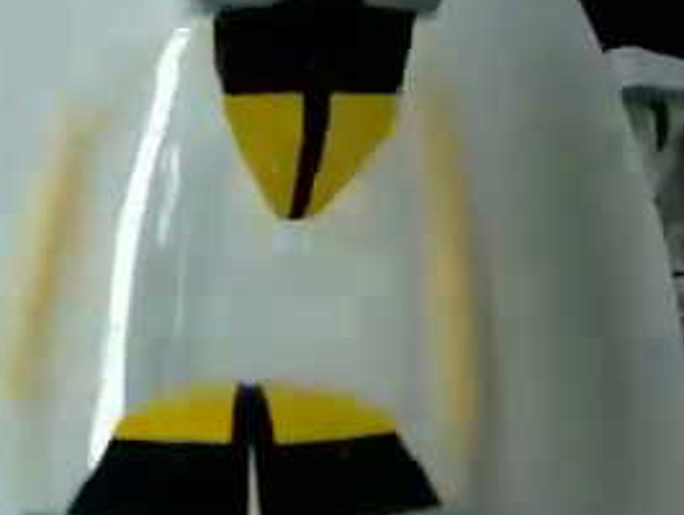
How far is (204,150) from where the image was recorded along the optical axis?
269 millimetres

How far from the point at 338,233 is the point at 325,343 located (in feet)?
0.173

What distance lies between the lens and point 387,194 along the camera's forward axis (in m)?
0.263

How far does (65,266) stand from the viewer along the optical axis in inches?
9.53

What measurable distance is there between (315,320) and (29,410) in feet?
0.454

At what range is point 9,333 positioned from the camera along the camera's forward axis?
227 millimetres

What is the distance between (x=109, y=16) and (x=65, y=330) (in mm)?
210

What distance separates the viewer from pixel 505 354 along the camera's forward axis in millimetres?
236

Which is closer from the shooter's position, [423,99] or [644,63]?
[423,99]

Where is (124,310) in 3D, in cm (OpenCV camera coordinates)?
(-9.8, 2.7, 23.6)

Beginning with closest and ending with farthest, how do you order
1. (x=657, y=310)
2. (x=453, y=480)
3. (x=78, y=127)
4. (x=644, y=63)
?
(x=453, y=480) < (x=657, y=310) < (x=78, y=127) < (x=644, y=63)

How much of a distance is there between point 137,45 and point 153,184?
10.2 cm

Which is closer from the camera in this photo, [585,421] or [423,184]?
[585,421]

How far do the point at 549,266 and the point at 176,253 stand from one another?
0.178 meters

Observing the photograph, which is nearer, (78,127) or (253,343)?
(253,343)

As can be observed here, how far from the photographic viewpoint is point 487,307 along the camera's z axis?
0.243 meters

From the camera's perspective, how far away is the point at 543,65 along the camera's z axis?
0.296m

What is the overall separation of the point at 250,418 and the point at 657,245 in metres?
0.239

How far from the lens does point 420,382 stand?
0.230 metres

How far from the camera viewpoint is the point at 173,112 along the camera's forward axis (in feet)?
0.911

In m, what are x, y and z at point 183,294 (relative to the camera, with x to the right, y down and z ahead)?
(-0.071, 0.018, 0.241)

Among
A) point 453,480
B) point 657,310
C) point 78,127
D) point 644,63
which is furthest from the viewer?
point 644,63

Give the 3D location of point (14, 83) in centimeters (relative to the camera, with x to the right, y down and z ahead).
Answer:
(-20.5, -10.2, 28.3)
